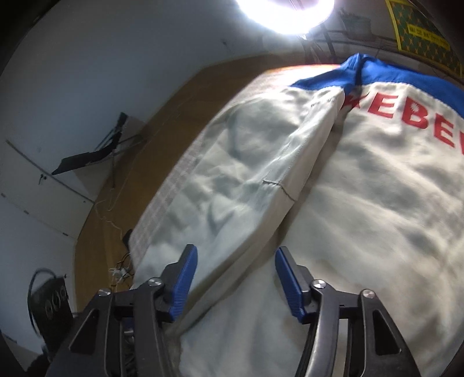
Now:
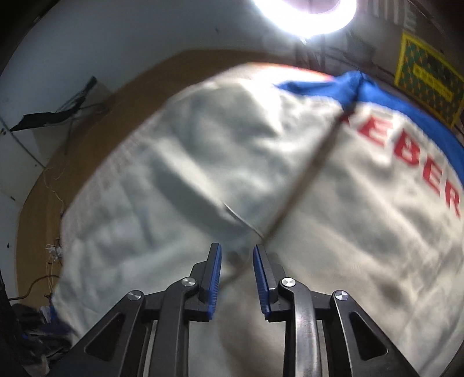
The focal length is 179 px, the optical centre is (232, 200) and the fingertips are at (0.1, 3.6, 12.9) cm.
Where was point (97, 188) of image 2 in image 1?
[161, 205]
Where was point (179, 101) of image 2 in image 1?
[216, 119]
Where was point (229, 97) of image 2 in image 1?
[254, 108]
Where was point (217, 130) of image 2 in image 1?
[252, 135]
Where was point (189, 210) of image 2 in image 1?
[245, 199]
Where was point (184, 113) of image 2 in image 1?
[223, 128]
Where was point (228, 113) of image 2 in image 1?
[257, 120]
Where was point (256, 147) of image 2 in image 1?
[284, 141]
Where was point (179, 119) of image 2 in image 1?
[220, 134]
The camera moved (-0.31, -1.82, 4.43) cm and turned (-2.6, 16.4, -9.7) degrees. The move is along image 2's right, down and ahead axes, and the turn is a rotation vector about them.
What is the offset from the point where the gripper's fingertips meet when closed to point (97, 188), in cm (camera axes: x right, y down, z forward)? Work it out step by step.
In image 1: (161, 205)
Lens distortion: too large to triangulate
Depth by eye ≈ 24.6 cm
Right of the camera ≈ -23.5 cm
Down from the camera ≈ -2.2 cm
Offset = (right, down, depth) - fingertips = (-23.5, -2.2, 24.6) - (0.1, 3.6, 12.9) = (-23.6, -5.8, 11.7) cm
Between the fingers? no
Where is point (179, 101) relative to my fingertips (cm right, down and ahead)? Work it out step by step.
In image 1: (216, 119)
Lens distortion: too large to triangulate
Depth by eye ≈ 24.1 cm
Right of the camera ≈ -8.4 cm
Down from the camera ≈ -15.5 cm
Offset = (right, down, depth) - fingertips = (-8.4, -15.5, 24.1) - (0.1, 3.6, 12.9) = (-8.5, -19.1, 11.2) cm
Between the fingers? no
